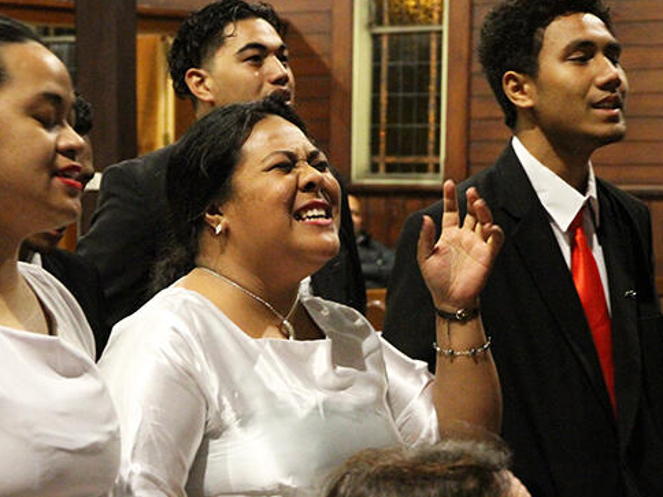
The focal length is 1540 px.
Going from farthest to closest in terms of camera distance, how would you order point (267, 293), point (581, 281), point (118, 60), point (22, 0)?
point (22, 0) > point (118, 60) > point (581, 281) > point (267, 293)

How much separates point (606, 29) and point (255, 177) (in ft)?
3.10

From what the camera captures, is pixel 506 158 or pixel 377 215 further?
pixel 377 215

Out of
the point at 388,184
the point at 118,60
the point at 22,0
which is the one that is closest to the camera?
the point at 118,60

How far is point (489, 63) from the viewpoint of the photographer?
112 inches

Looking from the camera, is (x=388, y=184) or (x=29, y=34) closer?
(x=29, y=34)

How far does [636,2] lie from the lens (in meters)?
9.53

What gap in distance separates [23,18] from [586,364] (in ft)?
22.4

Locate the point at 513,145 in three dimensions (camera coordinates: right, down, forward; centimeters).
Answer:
(32, -18, 274)

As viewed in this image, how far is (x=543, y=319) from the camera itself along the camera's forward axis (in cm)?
261

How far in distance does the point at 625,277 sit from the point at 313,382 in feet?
2.87

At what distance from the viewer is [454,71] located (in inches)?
403

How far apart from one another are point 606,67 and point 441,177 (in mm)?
7727

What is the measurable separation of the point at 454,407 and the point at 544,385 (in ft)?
1.29

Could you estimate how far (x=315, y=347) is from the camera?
2.10 meters

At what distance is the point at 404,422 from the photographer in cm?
222

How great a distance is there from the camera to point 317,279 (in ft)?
9.20

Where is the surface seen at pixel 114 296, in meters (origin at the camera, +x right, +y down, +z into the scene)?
(-0.40, 0.09, 2.81)

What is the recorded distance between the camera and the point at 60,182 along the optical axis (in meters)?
1.63

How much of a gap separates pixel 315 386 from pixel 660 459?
2.80 feet

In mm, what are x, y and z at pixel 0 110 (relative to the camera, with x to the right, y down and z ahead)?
(-348, -146, 1617)

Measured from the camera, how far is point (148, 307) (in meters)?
2.03
